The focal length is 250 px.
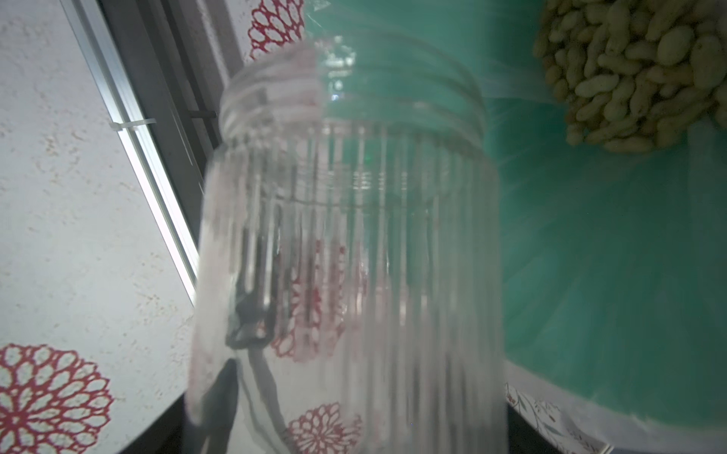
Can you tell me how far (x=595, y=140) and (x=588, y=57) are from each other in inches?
2.30

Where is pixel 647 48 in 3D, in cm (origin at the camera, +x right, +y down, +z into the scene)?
(20.0, -10.9, 16.8)

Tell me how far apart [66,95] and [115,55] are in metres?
0.069

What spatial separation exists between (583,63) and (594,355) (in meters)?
0.209

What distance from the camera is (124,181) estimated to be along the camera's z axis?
1.013 ft

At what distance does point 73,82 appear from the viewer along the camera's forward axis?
0.277 meters

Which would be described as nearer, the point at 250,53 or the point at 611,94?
the point at 611,94

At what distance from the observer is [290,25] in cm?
38.5

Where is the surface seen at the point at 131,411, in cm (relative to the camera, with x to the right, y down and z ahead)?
(-28.8, 23.7, 34.3)

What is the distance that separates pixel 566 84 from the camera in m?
0.204

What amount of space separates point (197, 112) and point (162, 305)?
242 millimetres

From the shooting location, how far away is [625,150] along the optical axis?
0.186 m

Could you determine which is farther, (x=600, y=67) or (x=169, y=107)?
(x=169, y=107)

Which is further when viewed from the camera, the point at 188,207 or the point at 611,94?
the point at 188,207

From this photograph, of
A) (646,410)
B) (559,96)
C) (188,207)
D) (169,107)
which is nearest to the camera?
(646,410)

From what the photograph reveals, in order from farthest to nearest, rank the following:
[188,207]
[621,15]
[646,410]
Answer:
[188,207], [621,15], [646,410]

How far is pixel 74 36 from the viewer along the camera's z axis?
27.3 centimetres

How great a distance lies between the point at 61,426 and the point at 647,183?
618 mm

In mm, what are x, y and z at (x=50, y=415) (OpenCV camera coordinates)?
(-358, 218, 306)

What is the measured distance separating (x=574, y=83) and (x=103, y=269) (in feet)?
1.675

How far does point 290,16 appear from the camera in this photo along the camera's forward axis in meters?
0.385

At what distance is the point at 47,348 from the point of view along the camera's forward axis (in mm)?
297

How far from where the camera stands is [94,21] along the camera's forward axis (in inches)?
10.46
